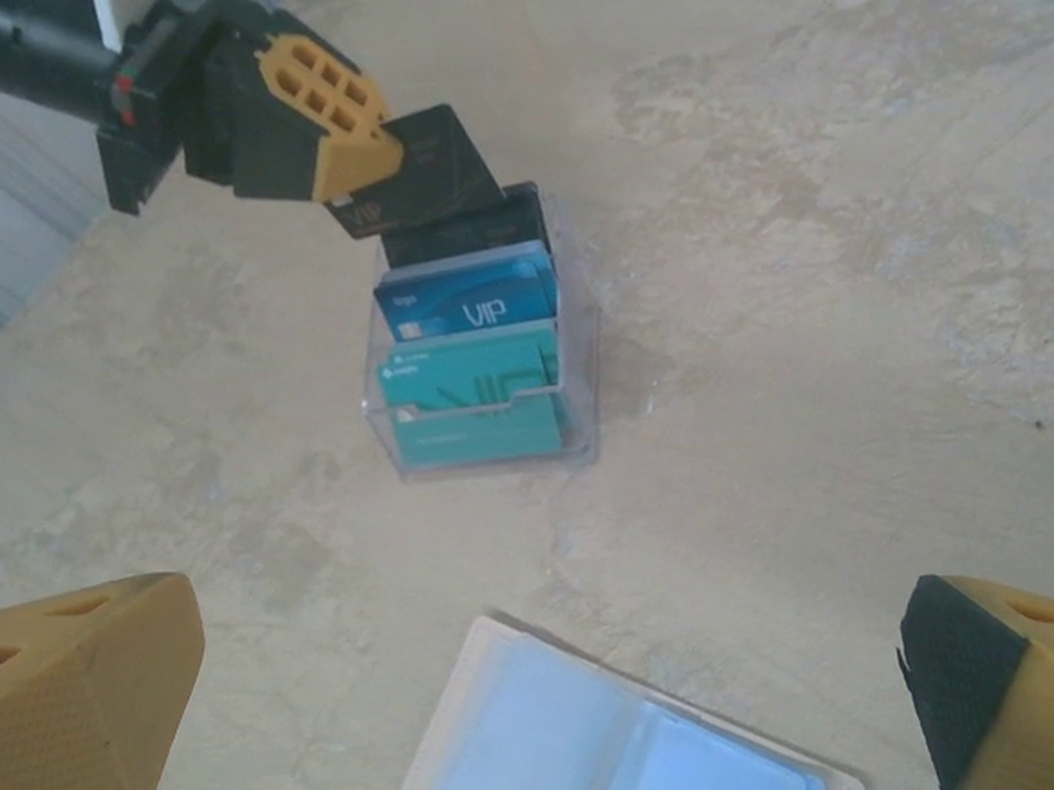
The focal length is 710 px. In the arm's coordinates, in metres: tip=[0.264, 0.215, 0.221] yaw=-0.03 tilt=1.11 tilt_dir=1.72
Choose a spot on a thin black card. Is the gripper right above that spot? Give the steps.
Thin black card: pixel (450, 170)
Going straight down, the gripper lands at: (746, 758)
Error right in the picture ≈ -0.081 m
Error up in the picture ≈ 0.216 m
Picture right, in the arm's axes = (cos(yaw), sin(yaw)) = (cos(-0.03), sin(-0.03)) = (1.000, -0.030)
Picture up, in the arm's axes = (-sin(yaw), cos(yaw)) = (0.030, 1.000)
Move = error right × picture right + error up × picture up = -0.081 × (1.000, -0.030) + 0.216 × (0.030, 1.000) = (-0.075, 0.218) m
New position = tip + move = (0.264, 0.215) + (-0.075, 0.218) = (0.189, 0.433) m
Distance to move = √((-0.075)² + 0.218²) = 0.231 m
Lined up (within 0.02 m)? 0.231 ≥ 0.02, so no
